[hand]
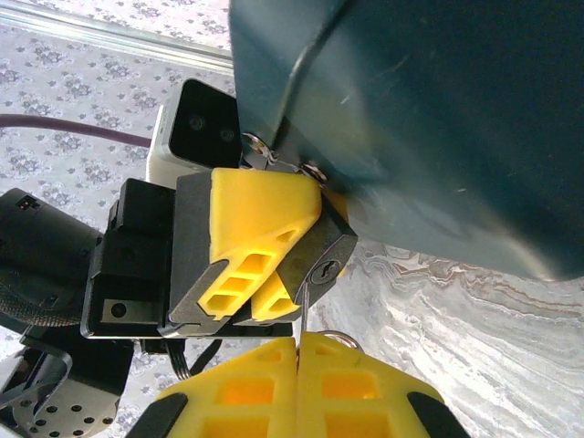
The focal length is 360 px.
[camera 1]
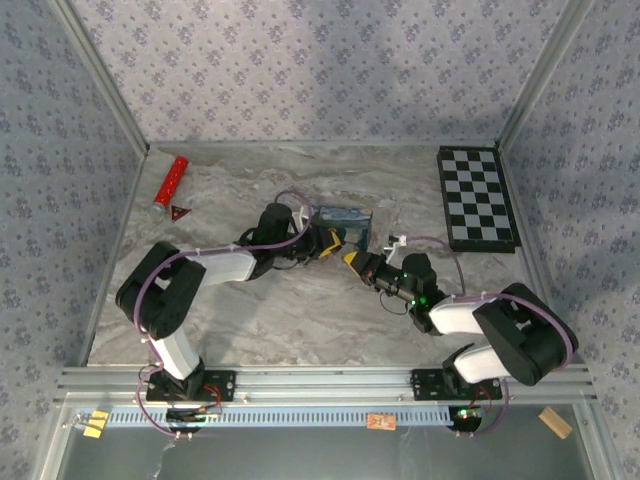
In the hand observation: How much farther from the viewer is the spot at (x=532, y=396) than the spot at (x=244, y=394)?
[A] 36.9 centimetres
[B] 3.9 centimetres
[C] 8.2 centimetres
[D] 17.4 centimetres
C
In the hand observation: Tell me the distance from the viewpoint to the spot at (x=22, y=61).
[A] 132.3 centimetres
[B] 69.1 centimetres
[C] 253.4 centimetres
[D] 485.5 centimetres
B
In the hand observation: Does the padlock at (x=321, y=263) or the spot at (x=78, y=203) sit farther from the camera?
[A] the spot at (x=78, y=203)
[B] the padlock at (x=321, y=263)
A
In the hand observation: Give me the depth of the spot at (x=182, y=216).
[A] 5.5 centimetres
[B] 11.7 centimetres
B
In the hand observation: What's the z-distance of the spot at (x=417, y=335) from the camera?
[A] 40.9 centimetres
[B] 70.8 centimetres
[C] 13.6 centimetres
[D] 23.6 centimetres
D
